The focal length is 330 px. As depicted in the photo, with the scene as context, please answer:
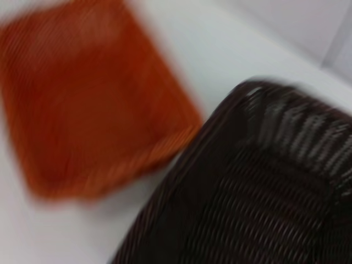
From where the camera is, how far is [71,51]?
1.705 feet

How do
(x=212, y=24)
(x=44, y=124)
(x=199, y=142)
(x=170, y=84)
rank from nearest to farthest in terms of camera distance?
(x=199, y=142) → (x=170, y=84) → (x=44, y=124) → (x=212, y=24)

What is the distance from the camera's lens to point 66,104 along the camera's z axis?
491mm

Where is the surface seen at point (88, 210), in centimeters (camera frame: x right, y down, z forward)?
(-11.3, 9.6, 41.3)

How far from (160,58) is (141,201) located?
18.1cm

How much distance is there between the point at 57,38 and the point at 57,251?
0.300 meters

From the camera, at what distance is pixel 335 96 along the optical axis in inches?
19.64

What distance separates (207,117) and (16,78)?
26.7 centimetres

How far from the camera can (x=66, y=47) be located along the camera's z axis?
51.2cm

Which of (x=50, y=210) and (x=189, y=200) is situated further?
(x=50, y=210)

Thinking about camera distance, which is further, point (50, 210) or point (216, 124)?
point (50, 210)

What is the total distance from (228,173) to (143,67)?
0.184m

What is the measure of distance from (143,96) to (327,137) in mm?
246

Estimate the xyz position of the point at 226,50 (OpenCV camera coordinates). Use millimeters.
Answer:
(78, -138, 559)

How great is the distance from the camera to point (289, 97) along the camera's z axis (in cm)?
37.2

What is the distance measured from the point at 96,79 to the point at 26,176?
218 millimetres

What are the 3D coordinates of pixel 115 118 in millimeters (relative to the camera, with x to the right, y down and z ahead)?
(-91, -20, 475)

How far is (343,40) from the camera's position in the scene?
0.473 meters

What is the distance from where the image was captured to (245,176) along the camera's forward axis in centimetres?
41.7

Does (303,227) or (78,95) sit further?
(78,95)

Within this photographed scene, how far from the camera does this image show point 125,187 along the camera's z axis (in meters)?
0.424

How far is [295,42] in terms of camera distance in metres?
0.542

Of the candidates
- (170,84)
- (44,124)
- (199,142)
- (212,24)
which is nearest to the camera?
(199,142)
